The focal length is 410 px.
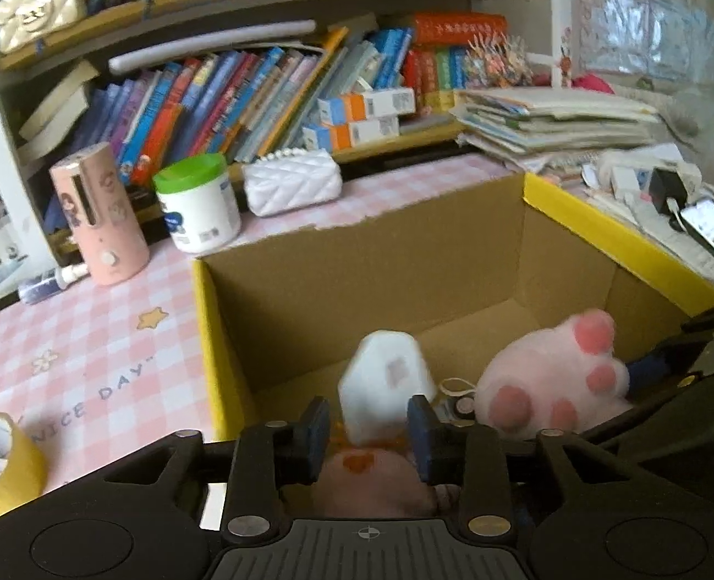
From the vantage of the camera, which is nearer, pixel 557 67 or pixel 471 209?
pixel 471 209

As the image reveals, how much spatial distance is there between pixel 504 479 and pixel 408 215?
208mm

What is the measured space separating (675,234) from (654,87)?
1272mm

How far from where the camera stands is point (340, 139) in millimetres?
612

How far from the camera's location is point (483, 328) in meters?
0.323

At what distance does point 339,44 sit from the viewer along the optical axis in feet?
1.912

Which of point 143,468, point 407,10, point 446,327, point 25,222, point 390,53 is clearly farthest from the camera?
point 407,10

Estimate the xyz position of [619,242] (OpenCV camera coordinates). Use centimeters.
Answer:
(15.9, -3.0, 21.3)

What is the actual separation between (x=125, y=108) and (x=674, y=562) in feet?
2.233

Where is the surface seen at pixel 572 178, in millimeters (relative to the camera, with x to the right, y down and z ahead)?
(320, -169, 538)

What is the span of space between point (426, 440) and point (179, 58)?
60.5 centimetres

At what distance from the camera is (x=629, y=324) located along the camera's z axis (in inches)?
8.62

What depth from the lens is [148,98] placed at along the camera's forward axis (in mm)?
506

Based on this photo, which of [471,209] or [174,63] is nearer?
[471,209]

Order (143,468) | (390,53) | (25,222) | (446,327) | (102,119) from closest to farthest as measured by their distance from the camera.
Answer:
(143,468) → (446,327) → (25,222) → (102,119) → (390,53)

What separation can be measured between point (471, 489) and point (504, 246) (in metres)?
0.263

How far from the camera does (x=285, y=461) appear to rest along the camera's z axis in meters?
0.096

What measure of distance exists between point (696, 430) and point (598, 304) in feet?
0.601

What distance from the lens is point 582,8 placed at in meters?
0.924

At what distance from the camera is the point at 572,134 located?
19.50 inches

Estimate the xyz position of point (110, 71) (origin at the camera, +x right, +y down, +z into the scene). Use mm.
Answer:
(-364, -326, 463)

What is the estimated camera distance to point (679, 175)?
1.403 feet

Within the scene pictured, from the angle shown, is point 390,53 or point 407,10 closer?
point 390,53
